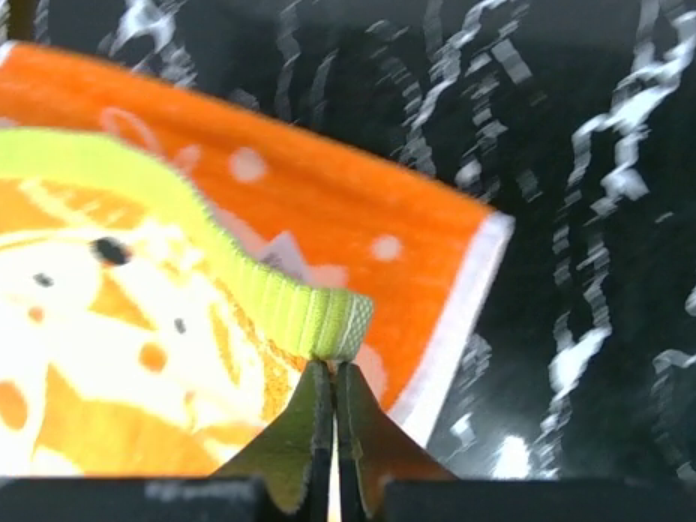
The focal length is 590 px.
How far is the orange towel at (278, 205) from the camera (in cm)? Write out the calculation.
Physical span ~ 22.8 cm
Endpoints: (43, 48), (468, 332)
Span in pixels = sqrt((468 - 43)**2 + (332 - 48)**2) = 511 px
Depth = focal length * physical span / span in pixels = 590 * 22.8 / 511 = 26.3 cm
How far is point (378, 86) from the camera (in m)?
0.242
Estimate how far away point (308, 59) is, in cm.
25.1
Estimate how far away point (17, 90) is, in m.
0.262
